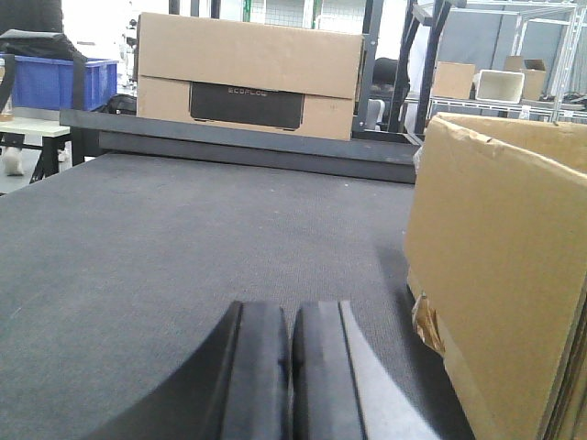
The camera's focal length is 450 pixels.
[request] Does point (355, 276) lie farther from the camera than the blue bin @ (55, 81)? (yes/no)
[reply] No.
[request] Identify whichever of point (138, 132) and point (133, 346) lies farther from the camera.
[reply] Point (138, 132).
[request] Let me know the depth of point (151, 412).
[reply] 6.7 cm.
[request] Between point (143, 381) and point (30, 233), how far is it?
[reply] 33.5 cm.
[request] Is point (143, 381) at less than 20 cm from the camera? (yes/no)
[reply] No.
